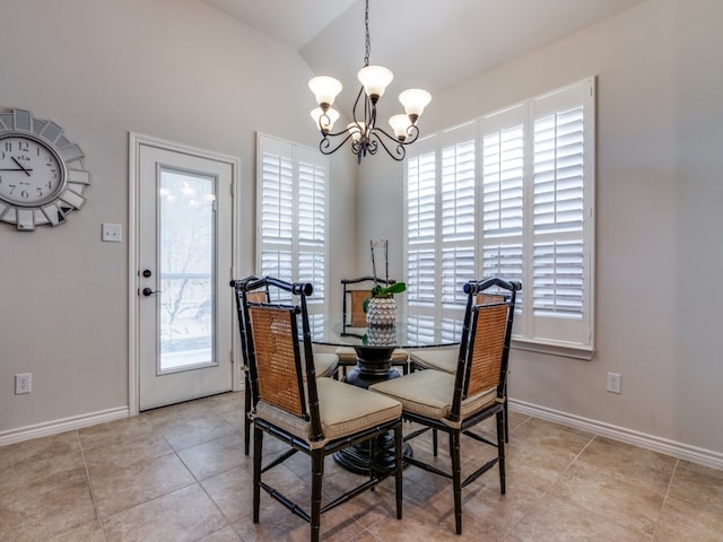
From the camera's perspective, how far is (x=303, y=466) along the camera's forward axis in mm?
2115

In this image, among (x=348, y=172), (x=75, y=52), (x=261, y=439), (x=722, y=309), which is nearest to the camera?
(x=261, y=439)

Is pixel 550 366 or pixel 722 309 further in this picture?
pixel 550 366

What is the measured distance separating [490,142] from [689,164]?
1.30m

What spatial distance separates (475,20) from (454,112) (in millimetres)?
702

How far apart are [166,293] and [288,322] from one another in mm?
2057

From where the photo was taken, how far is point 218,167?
3254mm

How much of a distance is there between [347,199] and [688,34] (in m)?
2.99

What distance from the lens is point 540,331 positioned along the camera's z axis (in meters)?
2.79

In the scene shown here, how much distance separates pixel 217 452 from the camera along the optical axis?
2273 mm

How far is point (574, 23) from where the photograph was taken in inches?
102

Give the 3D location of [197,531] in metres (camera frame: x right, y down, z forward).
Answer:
(-0.69, 1.10, 1.59)

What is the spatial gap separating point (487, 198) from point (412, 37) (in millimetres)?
1510

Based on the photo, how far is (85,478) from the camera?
1.98 m

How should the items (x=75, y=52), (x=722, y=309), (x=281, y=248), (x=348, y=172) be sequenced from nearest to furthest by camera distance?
(x=722, y=309)
(x=75, y=52)
(x=281, y=248)
(x=348, y=172)

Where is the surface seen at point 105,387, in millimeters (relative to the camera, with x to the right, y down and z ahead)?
(-1845, 843, 2721)

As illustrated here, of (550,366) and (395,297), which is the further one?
(395,297)

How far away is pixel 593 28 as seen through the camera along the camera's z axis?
2555 millimetres

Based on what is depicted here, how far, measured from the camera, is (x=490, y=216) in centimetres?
307

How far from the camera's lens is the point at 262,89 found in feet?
11.6

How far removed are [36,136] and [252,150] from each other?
153 cm

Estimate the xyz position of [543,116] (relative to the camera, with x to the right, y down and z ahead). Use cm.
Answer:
(134, -113, 277)

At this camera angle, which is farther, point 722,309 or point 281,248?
point 281,248
